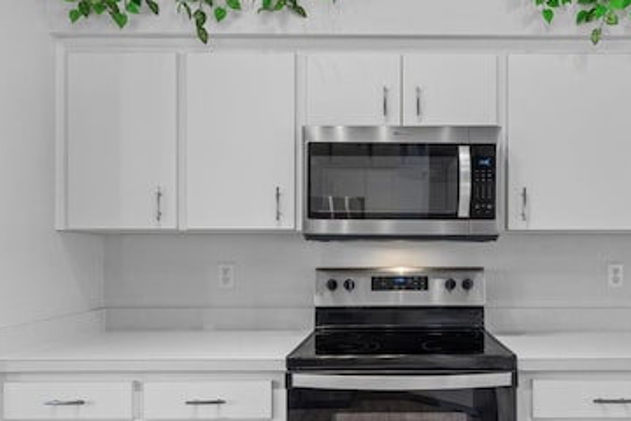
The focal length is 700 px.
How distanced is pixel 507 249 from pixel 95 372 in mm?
1668

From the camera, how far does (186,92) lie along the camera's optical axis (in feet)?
9.00

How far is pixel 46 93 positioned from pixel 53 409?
1.15 metres

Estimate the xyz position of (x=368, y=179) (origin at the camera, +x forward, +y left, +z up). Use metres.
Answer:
(2.59, -0.20, 0.11)

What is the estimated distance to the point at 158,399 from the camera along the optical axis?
230cm

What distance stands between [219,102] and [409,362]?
1.22m

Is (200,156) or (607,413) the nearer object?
(607,413)

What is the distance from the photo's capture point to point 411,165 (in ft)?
8.43

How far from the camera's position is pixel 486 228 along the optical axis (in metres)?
2.53

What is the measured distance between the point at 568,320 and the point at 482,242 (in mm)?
495

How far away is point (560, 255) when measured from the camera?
9.43 feet

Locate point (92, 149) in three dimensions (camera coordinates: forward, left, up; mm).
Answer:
(2770, 827, 219)

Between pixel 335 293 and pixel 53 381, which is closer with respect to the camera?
pixel 53 381

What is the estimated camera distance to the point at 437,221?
2.55 meters

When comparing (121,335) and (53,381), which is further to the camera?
(121,335)

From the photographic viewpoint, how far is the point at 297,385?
2.21 meters

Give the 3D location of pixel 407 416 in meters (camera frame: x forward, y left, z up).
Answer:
(2.17, -0.29, -0.66)

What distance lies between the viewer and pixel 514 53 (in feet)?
8.64

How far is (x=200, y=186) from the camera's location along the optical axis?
2.71m

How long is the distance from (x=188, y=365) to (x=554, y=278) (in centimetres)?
156

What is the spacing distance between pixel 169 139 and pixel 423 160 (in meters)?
0.96
